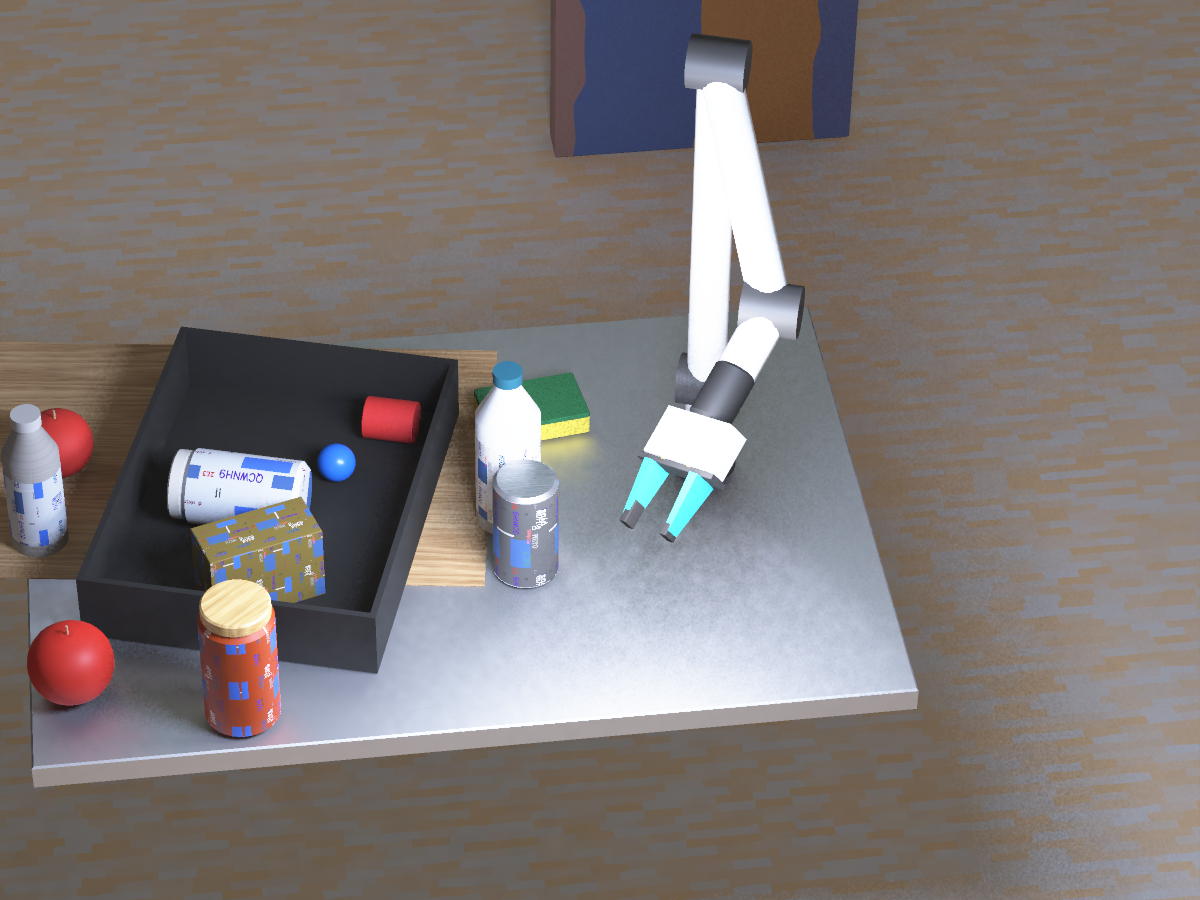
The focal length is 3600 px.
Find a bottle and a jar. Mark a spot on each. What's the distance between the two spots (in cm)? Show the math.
Bottle: pixel (503, 433), depth ≈ 359.9 cm
Jar: pixel (231, 484), depth ≈ 363.6 cm
Gap across the image ≈ 28.1 cm
Depth gap = 363.6 - 359.9 = 3.7 cm
Total distance = √(gap across the image² + depth gap²) = √(28.1² + 3.7²) = 28.3 cm
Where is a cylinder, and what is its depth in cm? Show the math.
Location: (391, 419)
Edge pixels: (362, 416), (419, 423)
Span in the image = √((419 - 362)² + (423 - 416)²) = 57 px
Actual span ≈ 6.1 cm
Depth = focal length · actual span / span in the image = 3600 · 6.1 / 57 = 385.3 cm
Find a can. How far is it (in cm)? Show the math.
Location: (525, 523)
Edge pixels: (525, 460), (525, 587)
Span in the image = 587 - 460 = 127 px
Actual span ≈ 13.2 cm
Depth = focal length · actual span / span in the image = 3600 · 13.2 / 127 = 374.2 cm
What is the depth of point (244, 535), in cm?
355.4
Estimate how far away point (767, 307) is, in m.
3.43
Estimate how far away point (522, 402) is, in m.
3.60
